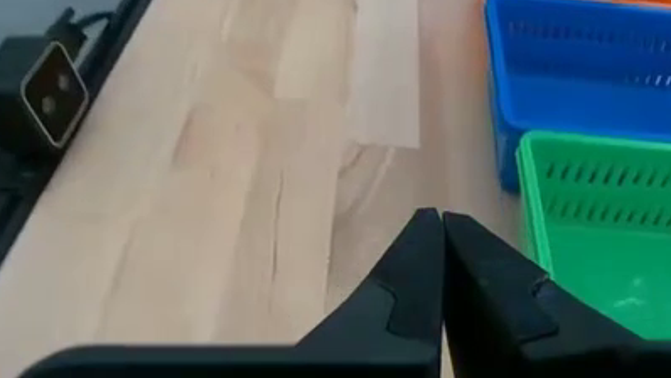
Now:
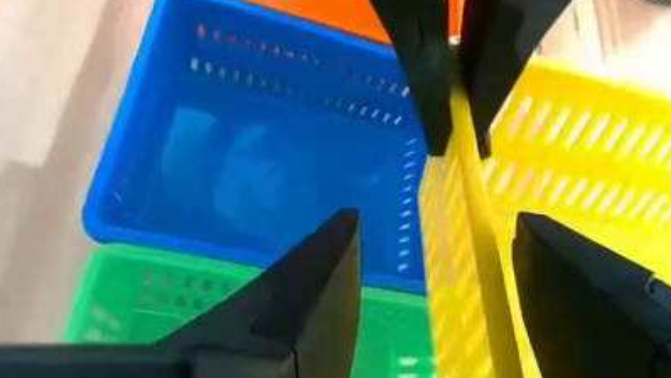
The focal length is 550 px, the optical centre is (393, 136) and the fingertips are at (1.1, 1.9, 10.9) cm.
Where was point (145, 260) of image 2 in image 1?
[557, 140]
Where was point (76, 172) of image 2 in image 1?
[443, 151]
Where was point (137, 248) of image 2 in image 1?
[548, 133]
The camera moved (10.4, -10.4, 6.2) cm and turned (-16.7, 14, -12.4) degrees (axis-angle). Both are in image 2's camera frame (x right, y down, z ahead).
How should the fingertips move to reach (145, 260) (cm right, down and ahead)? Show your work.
Same point in image 1: (557, 140)
Lens distortion: small
Corrected for the turn = (557, 140) rotated by (16.7, -14, 12.4) degrees = (434, 0)
Disparity in x = 434 - 145 = 289 px
Pixels from centre = 434 - 393 = 41 px
Depth = (focal length × move right - pixels from centre × move ahead) / disparity = (550 × 10.4 - 41 × 6.2) / 289 = (5720 - 254.2) / 289 = 5465.8 / 289 = 18.9 cm
Right of the camera = (x - centre x) × depth / focal length = (145 - 393) × 18.9 / 550 = -8.5 cm
Down from the camera = (y - centre y) × depth / focal length = (260 - 136) × 18.9 / 550 = 4.3 cm
Offset = (right, down, depth) - fingertips = (-8.5, 4.3, 18.9) - (1.1, 1.9, 10.9) = (-9.6, 2.4, 8.0) cm
Between the fingers? no
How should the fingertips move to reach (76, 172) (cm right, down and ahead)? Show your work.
Same point in image 1: (443, 151)
Lens distortion: small
Corrected for the turn = (443, 151) rotated by (16.7, -14, 12.4) degrees = (321, -17)
Disparity in x = 321 - 76 = 245 px
Pixels from centre = 321 - 393 = -72 px
Depth = (focal length × move right - pixels from centre × move ahead) / disparity = (550 × 10.4 - (-72) × 6.2) / 245 = (5720 - (-446.4)) / 245 = 6166.4 / 245 = 25.2 cm
Right of the camera ≈ -14.7 cm
Down from the camera ≈ 1.7 cm
Offset = (right, down, depth) - fingertips = (-14.7, 1.7, 25.2) - (1.1, 1.9, 10.9) = (-15.8, -0.2, 14.3) cm
Between the fingers? no
